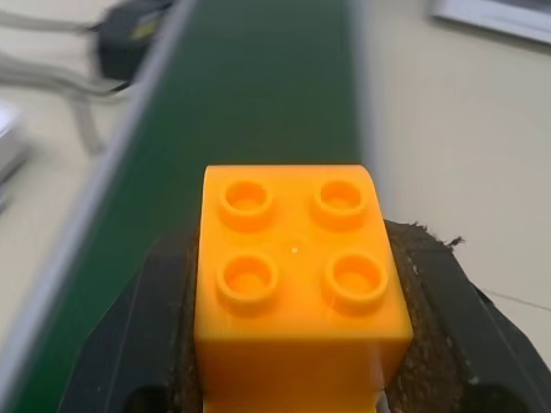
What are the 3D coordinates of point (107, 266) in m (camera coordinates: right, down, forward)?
(-0.048, 0.017, 0.138)

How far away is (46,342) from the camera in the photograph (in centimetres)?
11.9

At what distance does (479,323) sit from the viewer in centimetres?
6.6

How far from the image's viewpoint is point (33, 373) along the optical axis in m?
0.113

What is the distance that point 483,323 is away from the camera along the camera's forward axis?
0.216ft

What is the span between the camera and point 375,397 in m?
0.082

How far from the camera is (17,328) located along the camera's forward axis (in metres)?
0.122

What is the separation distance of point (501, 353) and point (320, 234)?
31 millimetres

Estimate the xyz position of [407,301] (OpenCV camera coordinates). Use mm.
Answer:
(20, 14, 76)

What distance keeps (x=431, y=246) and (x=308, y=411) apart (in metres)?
0.035

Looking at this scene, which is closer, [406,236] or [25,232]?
[406,236]

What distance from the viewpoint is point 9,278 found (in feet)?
0.687

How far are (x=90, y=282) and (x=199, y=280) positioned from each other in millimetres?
71

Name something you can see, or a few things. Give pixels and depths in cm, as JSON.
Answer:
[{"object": "small yellow-orange block", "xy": [294, 263], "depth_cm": 7.8}]

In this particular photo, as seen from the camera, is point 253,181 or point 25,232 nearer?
point 253,181

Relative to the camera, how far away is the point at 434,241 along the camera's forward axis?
8.2 centimetres

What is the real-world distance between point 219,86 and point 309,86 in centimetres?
4.1

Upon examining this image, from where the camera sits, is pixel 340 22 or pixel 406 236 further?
pixel 340 22
